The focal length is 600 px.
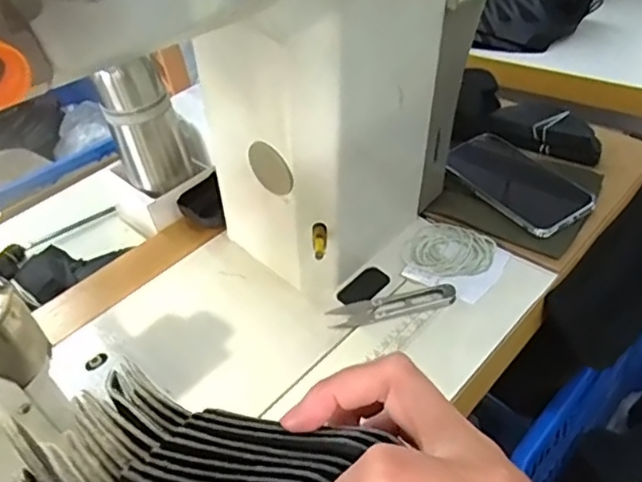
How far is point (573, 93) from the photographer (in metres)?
0.854

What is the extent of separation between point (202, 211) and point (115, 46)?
1.100ft

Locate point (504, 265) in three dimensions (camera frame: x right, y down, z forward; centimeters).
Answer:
(17.6, 2.3, 56.5)

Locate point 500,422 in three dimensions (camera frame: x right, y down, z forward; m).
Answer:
(0.213, 0.216, 0.703)

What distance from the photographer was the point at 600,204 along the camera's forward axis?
23.57 inches

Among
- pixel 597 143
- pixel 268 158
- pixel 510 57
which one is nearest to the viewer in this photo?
pixel 268 158

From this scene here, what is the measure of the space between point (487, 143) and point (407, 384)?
502 mm

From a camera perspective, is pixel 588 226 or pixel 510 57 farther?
pixel 510 57

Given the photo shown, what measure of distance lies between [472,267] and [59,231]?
1.492 feet

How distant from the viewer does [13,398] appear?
36.2 centimetres

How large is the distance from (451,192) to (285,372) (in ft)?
0.877

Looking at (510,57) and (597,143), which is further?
(510,57)

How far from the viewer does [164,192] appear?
2.128 ft

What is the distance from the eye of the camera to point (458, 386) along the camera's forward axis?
49.5cm

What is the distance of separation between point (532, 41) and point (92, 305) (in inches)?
28.70

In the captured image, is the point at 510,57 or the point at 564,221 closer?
the point at 564,221

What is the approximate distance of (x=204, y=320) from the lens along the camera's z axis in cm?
54.6

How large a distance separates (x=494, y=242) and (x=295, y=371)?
23.2 cm

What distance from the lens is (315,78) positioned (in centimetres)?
40.3

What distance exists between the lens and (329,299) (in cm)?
56.0

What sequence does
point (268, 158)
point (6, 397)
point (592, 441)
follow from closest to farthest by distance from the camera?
1. point (6, 397)
2. point (268, 158)
3. point (592, 441)

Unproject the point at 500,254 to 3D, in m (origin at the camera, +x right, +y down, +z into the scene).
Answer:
(0.174, 0.013, 0.574)

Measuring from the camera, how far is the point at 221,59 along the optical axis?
44.5cm
